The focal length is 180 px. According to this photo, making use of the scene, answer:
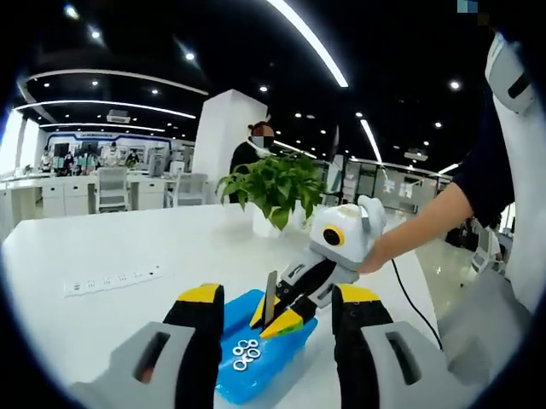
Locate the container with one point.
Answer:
(260,365)

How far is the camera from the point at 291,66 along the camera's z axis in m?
2.40

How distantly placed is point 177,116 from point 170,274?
561.4 centimetres

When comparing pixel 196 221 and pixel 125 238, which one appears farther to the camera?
pixel 196 221

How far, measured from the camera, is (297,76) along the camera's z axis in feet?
8.69

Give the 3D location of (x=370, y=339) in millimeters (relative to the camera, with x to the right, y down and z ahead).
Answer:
(35, 51, 47)

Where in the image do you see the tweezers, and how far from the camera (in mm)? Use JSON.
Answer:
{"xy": [270, 298], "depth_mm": 169}

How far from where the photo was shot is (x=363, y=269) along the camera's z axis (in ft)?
0.73

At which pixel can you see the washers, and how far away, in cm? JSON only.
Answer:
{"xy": [246, 352], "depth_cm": 18.6}

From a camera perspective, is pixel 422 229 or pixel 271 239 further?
pixel 271 239

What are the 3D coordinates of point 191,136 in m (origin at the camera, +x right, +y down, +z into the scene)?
(-2.805, -2.248, 5.171)

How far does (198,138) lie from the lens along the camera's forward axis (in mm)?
3488

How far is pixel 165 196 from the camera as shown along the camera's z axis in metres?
2.28

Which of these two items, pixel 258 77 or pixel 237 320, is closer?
pixel 237 320

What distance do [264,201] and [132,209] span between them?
2.44m

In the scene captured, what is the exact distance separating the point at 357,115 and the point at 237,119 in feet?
8.60

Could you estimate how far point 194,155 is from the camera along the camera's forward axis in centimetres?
355.1

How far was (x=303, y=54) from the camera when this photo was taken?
2060 millimetres

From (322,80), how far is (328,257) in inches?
136.98

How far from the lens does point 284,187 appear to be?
54.7 centimetres

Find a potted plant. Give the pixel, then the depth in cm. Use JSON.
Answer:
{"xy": [273, 187], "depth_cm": 58.4}
